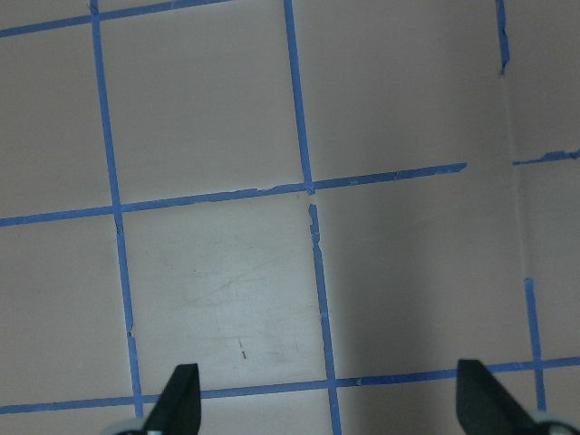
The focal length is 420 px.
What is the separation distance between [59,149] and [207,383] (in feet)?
1.14

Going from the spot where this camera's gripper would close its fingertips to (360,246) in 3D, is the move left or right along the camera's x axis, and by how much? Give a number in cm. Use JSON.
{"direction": "right", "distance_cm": 6.9}

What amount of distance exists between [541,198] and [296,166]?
0.29m

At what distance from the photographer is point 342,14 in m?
0.50

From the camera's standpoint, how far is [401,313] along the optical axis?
49.9 cm

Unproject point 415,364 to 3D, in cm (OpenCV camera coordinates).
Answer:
(14.6, 17.3, 49.9)

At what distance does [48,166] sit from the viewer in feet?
1.73

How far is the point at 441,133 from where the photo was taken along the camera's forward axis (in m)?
0.49

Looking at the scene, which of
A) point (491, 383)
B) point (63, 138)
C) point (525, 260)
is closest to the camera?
point (491, 383)

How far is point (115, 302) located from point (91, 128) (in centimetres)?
21.9

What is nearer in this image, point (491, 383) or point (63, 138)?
point (491, 383)

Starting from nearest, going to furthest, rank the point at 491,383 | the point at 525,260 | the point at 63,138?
the point at 491,383 → the point at 525,260 → the point at 63,138

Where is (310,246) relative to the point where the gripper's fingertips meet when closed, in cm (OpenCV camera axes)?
(0.9, -2.4, 34.6)

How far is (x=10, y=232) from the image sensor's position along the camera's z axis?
0.53 metres

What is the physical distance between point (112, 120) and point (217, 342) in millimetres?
303

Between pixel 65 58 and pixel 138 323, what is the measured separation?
0.34 m

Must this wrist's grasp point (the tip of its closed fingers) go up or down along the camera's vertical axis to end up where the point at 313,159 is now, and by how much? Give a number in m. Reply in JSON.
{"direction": "up", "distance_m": 0.129}

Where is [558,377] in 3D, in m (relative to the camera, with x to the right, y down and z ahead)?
(0.310, 0.185, 0.488)

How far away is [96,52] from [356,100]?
0.33m

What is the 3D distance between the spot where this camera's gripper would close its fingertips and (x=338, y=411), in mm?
390

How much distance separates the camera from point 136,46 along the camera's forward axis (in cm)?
51.8

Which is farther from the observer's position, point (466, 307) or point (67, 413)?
point (67, 413)

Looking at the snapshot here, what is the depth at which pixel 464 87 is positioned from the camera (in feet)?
1.61

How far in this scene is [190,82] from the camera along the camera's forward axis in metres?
0.51

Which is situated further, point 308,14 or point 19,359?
point 19,359

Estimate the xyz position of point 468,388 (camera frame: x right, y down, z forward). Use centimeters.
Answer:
(5.7, 5.4, 13.5)

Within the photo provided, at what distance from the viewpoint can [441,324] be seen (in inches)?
19.54
